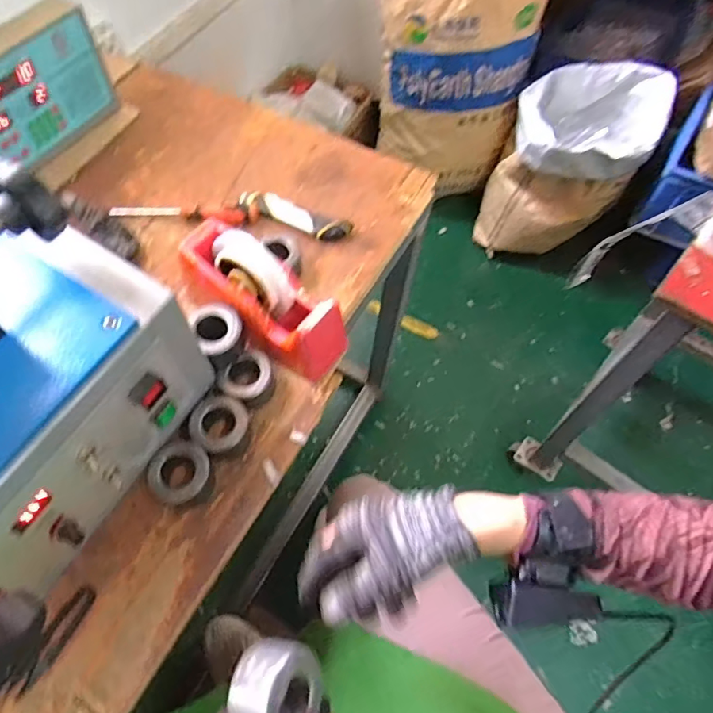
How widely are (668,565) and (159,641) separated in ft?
1.36

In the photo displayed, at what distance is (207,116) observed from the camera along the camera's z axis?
2.674 feet

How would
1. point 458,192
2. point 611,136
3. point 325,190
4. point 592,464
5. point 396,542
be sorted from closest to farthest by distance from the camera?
point 396,542
point 325,190
point 592,464
point 611,136
point 458,192

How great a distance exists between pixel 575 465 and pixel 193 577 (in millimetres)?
827

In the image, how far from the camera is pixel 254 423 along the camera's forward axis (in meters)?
0.55

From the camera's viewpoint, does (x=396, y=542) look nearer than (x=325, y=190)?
Yes

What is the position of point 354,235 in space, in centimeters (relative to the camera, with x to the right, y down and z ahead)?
(-0.5, -16.2, 69.1)

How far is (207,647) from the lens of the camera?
35.10 inches

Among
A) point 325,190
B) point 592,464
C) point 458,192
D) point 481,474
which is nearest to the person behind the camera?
point 325,190

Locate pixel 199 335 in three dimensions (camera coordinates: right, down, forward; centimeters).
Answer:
(-16.7, -2.1, 52.1)

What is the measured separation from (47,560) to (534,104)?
4.298 feet

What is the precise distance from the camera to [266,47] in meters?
1.58

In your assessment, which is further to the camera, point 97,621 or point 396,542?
point 97,621

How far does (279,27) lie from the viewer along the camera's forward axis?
1532mm

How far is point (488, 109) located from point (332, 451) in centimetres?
93.9

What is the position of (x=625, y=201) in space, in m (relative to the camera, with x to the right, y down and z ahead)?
(0.758, -0.440, 1.526)

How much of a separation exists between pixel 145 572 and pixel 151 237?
1.419 ft

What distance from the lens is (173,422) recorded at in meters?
0.50

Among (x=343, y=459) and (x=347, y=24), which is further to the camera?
(x=347, y=24)

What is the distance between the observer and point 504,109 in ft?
4.34

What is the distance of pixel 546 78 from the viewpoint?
1322mm

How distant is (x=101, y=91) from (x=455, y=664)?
35.69 inches

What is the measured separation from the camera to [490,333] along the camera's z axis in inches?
54.57
